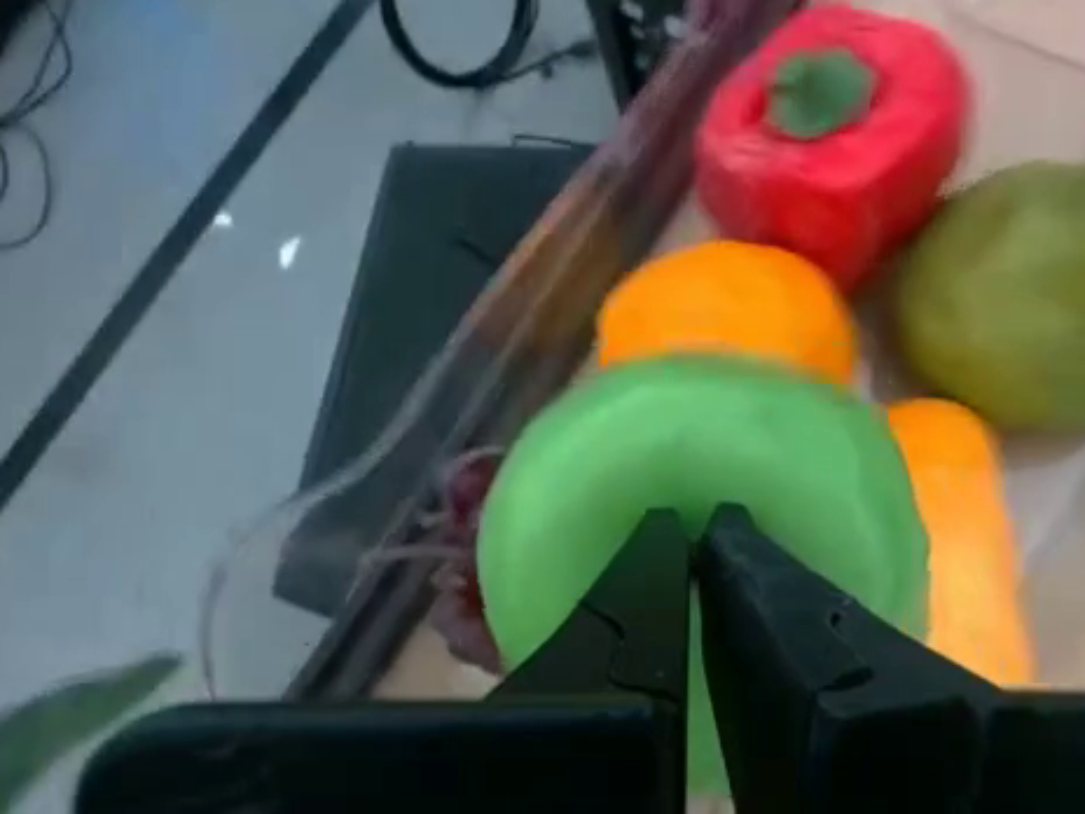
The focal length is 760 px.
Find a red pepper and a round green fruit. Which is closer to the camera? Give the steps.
Red pepper: at (831, 125), depth ≈ 19.5 cm
Round green fruit: at (676, 478), depth ≈ 11.1 cm
Comparison: 11.1 < 19.5
Closer to the camera: round green fruit
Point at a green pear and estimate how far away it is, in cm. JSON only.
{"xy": [1065, 277], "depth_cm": 18.3}
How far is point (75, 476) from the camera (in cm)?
132.3
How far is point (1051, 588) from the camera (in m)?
0.225
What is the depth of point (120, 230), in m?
1.459
